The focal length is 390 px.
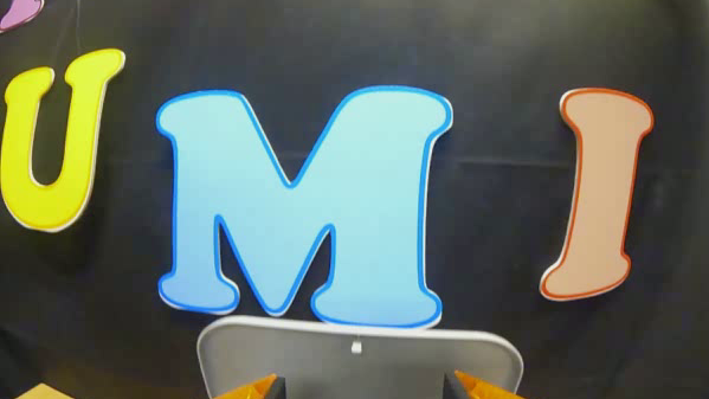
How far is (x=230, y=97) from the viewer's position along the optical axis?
397 millimetres

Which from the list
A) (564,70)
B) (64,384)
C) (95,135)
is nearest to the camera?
(564,70)

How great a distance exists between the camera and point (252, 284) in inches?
15.86

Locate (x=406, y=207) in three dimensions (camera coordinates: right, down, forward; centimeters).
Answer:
(5.3, 0.9, 38.4)

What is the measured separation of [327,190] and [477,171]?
0.527 ft

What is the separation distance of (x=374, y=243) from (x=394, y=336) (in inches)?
8.54

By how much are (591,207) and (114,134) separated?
0.60 metres

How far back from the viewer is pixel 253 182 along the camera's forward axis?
0.40 meters

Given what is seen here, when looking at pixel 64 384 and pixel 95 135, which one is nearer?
pixel 95 135

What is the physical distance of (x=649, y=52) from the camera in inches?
14.04

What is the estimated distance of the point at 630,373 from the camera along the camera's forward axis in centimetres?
39.3

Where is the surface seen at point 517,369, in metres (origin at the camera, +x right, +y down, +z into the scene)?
(0.085, 0.100, 0.164)

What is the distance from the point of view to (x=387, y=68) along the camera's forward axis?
386 millimetres

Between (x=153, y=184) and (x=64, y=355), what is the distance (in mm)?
424

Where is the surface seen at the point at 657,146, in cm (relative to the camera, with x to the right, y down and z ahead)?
(39.1, -8.6, 36.9)

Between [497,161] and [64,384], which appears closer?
[497,161]

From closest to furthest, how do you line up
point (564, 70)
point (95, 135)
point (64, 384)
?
point (564, 70) < point (95, 135) < point (64, 384)

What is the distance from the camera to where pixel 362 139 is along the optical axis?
1.260 ft

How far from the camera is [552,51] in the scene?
370mm

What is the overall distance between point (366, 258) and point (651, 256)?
383mm

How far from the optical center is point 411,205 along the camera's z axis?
0.38 m

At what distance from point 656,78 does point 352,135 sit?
0.42 meters

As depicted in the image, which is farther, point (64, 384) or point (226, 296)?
point (64, 384)
